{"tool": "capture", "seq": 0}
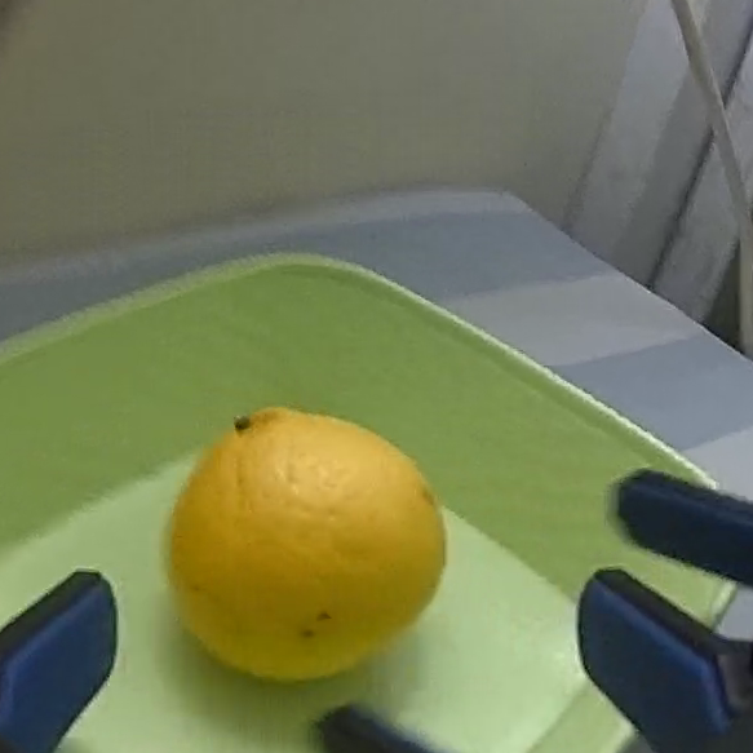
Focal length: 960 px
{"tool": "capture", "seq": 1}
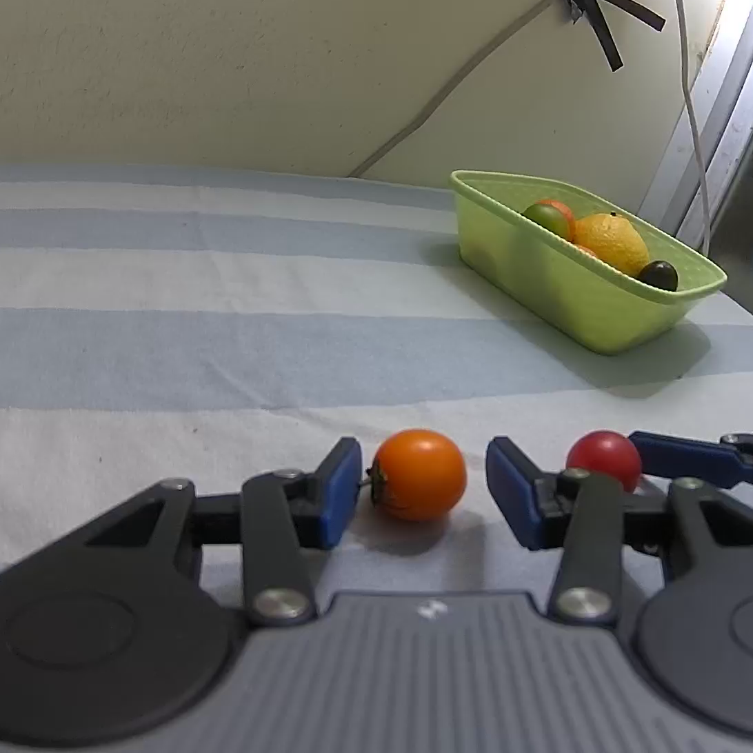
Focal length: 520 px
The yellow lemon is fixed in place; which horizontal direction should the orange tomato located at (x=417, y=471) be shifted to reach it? right
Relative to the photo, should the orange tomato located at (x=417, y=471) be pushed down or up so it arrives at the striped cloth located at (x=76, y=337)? up
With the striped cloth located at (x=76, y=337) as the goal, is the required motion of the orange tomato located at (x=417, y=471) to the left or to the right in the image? left
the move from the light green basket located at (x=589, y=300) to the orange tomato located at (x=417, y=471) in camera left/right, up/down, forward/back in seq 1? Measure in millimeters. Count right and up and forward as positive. -88, -57, -121
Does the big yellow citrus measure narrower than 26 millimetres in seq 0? No.
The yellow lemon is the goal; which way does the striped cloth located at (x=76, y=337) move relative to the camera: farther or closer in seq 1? farther
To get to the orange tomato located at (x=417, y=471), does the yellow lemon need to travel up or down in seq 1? down
